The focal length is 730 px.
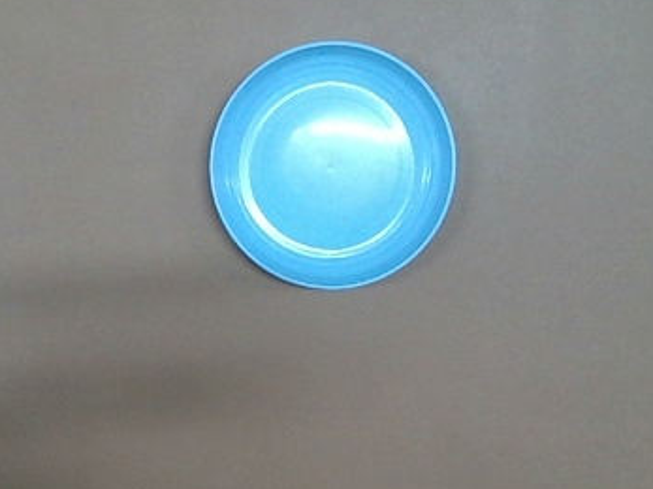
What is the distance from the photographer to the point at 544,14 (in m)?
0.613

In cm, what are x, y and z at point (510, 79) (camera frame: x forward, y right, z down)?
(61.7, 14.9, -13.4)

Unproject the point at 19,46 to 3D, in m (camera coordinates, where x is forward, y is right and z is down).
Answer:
(0.589, -0.255, -0.165)

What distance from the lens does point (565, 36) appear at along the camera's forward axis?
0.615 metres

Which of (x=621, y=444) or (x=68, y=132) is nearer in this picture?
(x=68, y=132)

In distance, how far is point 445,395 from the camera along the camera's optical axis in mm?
641

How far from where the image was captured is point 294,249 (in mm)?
613

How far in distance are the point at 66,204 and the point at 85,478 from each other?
0.248 meters

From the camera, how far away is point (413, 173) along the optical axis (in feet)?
2.017

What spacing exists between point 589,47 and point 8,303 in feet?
1.746

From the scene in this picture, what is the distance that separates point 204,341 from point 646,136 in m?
0.406

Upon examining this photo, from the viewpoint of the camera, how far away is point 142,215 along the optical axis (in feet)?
1.999

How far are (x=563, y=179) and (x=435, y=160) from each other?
11.0 cm

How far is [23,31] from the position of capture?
1.928ft

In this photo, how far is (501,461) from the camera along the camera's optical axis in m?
0.650

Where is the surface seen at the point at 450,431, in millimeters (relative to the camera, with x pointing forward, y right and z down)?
(645, 107, 165)

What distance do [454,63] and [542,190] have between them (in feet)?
0.424

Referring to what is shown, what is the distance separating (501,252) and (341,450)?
0.721 feet

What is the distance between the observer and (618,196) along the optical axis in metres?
0.631
